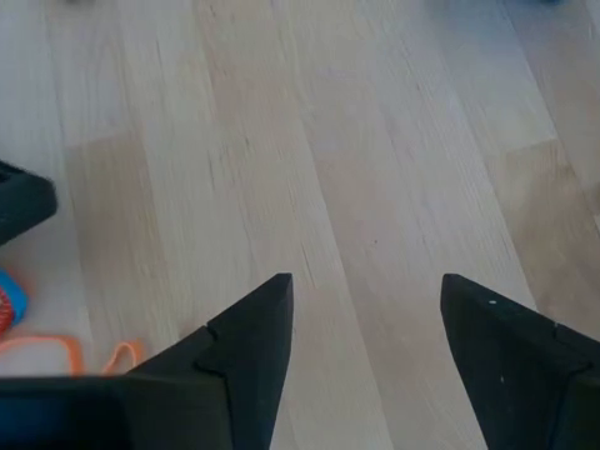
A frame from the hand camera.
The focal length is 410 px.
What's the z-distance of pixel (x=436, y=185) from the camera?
Measured from the camera, pixel (x=436, y=185) is 8.8 inches away.

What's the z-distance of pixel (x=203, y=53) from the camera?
Measured from the camera, pixel (x=203, y=53) is 10.1 inches away.

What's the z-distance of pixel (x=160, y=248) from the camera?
Measured from the camera, pixel (x=160, y=248) is 9.2 inches away.

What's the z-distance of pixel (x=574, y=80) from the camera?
Measured from the camera, pixel (x=574, y=80) is 8.9 inches away.

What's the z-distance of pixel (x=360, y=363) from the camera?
Measured from the camera, pixel (x=360, y=363) is 8.3 inches away.

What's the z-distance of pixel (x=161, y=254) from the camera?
Measured from the camera, pixel (x=161, y=254) is 9.2 inches away.

